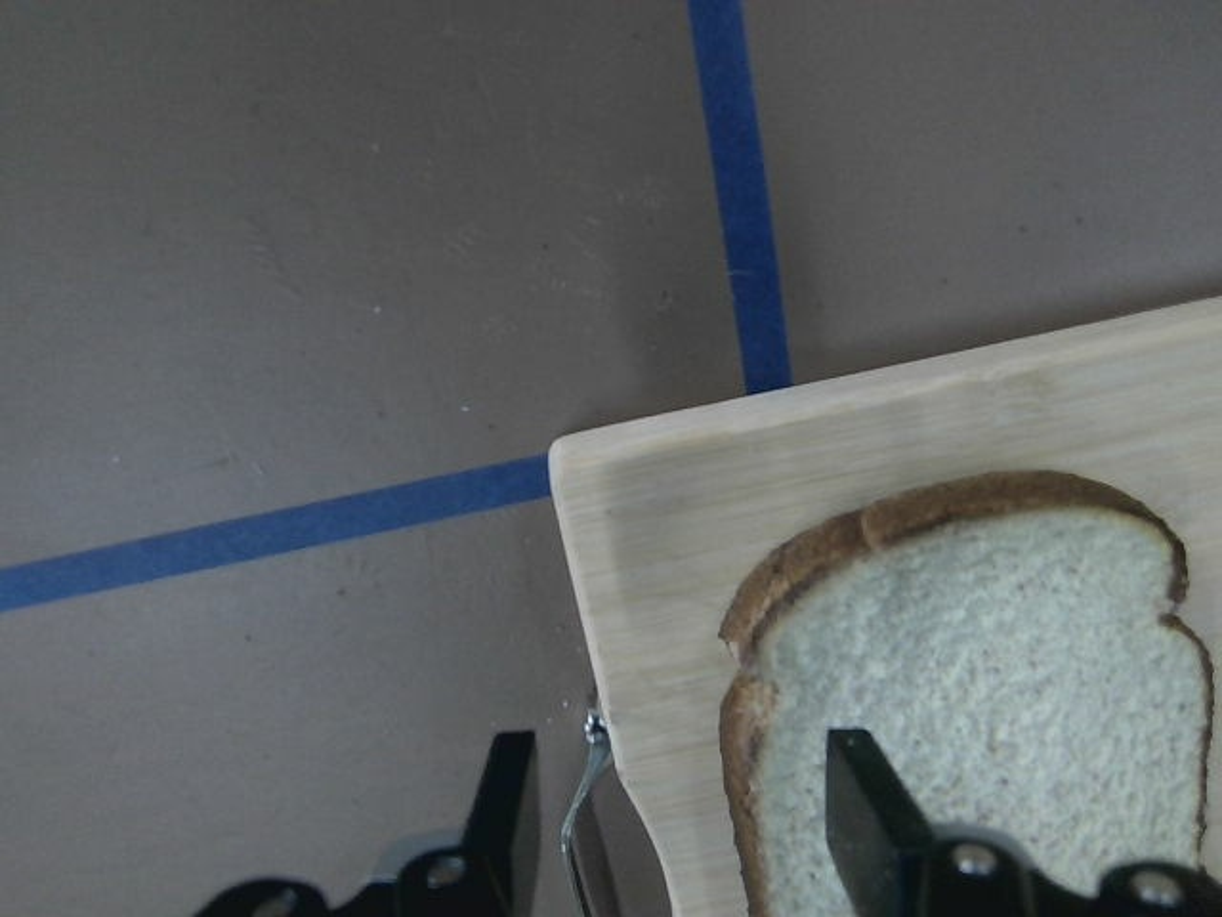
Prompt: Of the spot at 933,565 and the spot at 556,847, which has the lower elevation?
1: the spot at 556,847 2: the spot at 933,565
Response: 1

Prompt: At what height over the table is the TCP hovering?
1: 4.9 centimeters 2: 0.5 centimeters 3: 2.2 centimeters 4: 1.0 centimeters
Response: 1

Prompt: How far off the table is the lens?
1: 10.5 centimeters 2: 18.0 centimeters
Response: 2

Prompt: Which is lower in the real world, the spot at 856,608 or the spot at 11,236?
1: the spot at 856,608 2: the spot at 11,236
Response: 2

